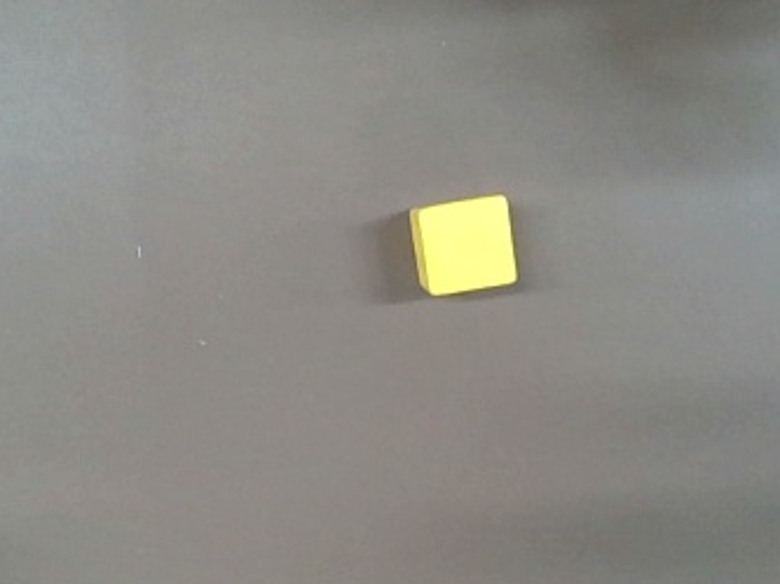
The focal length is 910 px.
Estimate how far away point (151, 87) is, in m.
0.538
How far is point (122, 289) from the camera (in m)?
0.562
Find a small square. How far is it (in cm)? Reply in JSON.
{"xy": [460, 247], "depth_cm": 50.5}
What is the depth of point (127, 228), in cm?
55.4
